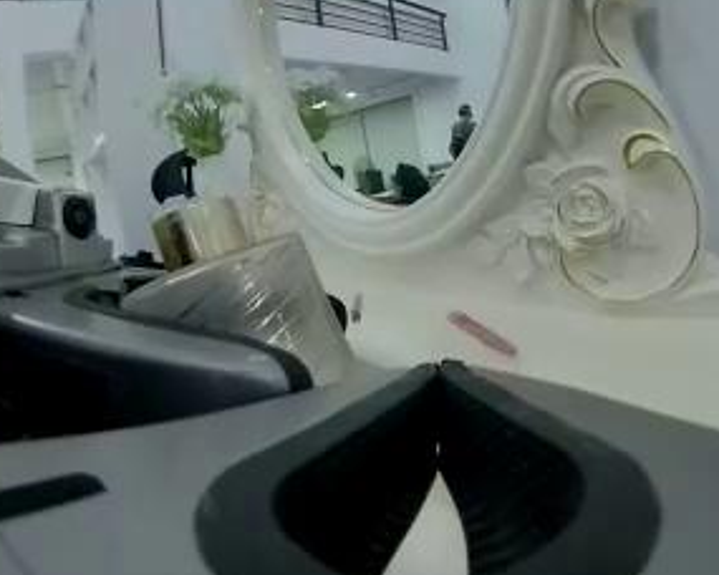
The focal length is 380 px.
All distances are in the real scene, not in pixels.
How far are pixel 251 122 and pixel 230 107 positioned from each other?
39 millimetres

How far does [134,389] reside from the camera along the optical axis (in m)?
0.091

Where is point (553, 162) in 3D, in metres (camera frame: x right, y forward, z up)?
(0.153, 0.265, 0.094)

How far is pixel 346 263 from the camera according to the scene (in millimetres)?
505

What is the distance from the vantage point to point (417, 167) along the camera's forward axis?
0.420 metres

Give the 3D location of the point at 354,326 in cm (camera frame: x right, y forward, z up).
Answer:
(-0.5, 41.0, -4.0)

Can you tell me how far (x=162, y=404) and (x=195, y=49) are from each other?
112.7 centimetres

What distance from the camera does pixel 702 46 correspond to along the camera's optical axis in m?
0.169

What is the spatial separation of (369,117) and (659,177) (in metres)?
0.366

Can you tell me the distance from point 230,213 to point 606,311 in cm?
28.4

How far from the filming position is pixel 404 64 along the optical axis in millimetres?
395

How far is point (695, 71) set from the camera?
7.16 inches

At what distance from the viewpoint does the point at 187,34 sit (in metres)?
0.936

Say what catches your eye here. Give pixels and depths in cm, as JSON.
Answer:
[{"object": "container", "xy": [245, 278], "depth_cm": 12.0}]

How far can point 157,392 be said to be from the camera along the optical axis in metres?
0.091

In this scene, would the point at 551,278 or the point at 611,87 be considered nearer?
the point at 611,87

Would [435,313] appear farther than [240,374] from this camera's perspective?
Yes

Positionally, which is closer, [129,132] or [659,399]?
[659,399]
